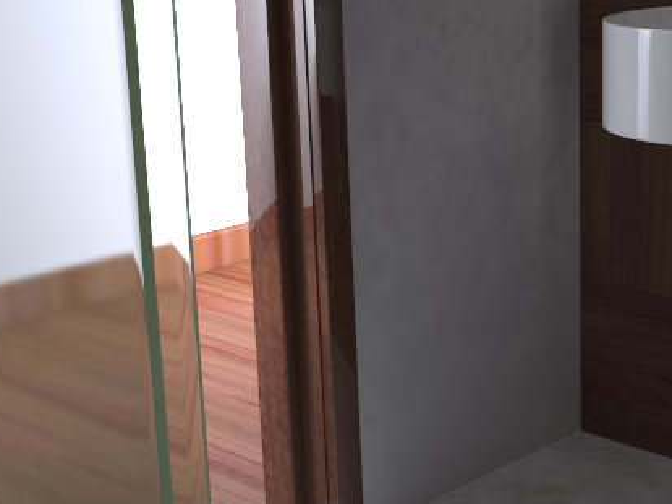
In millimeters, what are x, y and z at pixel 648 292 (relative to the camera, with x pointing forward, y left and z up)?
(2686, -587, -76)

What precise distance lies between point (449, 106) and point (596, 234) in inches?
18.5

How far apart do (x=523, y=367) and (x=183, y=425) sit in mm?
1599

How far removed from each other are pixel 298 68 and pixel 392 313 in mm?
461

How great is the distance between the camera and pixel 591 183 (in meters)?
2.73

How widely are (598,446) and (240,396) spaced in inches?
31.7

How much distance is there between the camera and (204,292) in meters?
3.96

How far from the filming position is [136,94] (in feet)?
3.67

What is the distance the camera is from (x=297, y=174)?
2326mm

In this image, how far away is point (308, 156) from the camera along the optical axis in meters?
2.30

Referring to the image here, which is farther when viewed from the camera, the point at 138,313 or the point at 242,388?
the point at 242,388

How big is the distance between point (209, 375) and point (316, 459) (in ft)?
2.94

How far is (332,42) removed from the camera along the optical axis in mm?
2255

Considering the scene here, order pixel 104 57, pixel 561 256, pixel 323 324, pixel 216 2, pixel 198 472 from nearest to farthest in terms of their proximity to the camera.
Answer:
1. pixel 104 57
2. pixel 198 472
3. pixel 323 324
4. pixel 561 256
5. pixel 216 2

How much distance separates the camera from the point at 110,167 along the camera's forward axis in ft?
3.65

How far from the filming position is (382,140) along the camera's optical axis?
7.77 feet

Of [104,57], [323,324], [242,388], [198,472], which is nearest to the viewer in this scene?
[104,57]

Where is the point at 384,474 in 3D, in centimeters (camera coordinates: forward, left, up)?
(250, -8, -39)

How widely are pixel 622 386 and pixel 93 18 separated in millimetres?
1904

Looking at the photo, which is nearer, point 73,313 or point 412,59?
point 73,313

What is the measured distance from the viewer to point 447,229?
98.9 inches

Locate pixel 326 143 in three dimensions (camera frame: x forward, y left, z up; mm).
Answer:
(2280, 15, 172)

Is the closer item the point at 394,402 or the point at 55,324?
the point at 55,324
